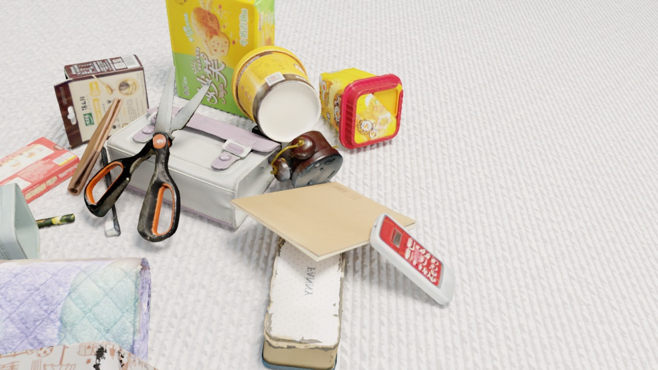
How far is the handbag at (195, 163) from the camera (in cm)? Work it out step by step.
Edges: (115, 132), (266, 190)
True span parallel to the image plane ~ 22.7 cm
Span in the image = sqrt((266 - 115)**2 + (190 - 132)**2) = 162 px
Focal length ~ 540 px
Distance from the camera = focal length * true span / span in the image = 540 * 22.7 / 162 = 75.7 cm
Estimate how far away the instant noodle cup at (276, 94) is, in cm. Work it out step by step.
Edges: (251, 51), (298, 136)
True span parallel to the image plane ~ 14.1 cm
Span in the image = sqrt((298 - 251)**2 + (136 - 51)**2) = 97 px
Distance from the camera = focal length * true span / span in the image = 540 * 14.1 / 97 = 78.5 cm
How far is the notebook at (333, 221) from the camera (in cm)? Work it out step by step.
Edges: (231, 201), (413, 226)
True span parallel to the image plane ~ 23.8 cm
Span in the image = sqrt((413 - 231)**2 + (226 - 201)**2) = 184 px
Distance from the camera = focal length * true span / span in the image = 540 * 23.8 / 184 = 69.8 cm
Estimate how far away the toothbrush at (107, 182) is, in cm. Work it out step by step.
Edges: (105, 148), (111, 236)
True span parallel to the image plane ~ 12.3 cm
Span in the image = sqrt((111 - 105)**2 + (236 - 148)**2) = 88 px
Distance from the camera = focal length * true span / span in the image = 540 * 12.3 / 88 = 75.5 cm
